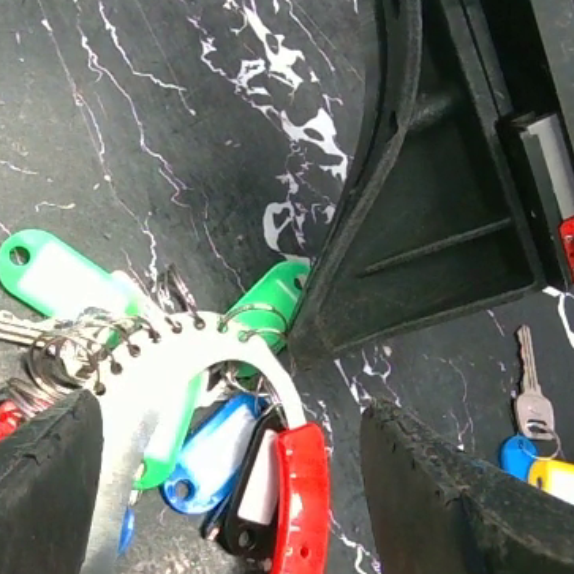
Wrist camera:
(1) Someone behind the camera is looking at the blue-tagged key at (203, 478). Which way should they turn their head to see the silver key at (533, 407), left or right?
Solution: Right
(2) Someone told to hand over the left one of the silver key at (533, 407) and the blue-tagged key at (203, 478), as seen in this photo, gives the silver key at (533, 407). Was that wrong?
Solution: Yes
